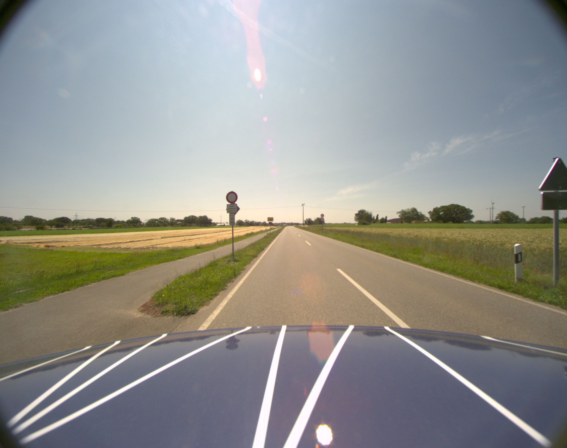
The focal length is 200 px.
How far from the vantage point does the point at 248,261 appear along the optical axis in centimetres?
904

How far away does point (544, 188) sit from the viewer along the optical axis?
438 cm

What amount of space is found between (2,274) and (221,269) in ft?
63.8

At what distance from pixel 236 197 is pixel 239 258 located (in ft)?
9.87

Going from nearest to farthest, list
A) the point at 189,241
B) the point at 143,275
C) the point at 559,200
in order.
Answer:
the point at 559,200
the point at 143,275
the point at 189,241

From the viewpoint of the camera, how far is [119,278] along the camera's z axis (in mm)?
7494

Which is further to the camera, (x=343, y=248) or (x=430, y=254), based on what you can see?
(x=343, y=248)

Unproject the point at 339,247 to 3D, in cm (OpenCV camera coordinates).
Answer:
(387, 152, 1406)

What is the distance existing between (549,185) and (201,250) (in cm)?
1713

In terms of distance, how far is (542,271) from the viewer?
258 inches

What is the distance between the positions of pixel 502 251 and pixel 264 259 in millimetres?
9739

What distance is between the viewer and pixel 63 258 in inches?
718

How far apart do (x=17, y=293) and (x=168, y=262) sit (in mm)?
5304

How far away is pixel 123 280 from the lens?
24.1 feet

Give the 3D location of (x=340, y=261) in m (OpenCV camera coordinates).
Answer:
(2.49, 1.58, 8.88)

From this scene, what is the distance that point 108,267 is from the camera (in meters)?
9.38

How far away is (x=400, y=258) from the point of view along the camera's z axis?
369 inches

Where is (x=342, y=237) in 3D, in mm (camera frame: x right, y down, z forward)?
(6676, 1329, 23139)

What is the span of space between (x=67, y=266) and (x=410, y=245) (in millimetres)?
25159

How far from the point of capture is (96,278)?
288 inches

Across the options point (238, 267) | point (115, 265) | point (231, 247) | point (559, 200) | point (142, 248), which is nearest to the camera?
point (559, 200)

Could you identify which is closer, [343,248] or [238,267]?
[238,267]

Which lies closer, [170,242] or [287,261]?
[287,261]
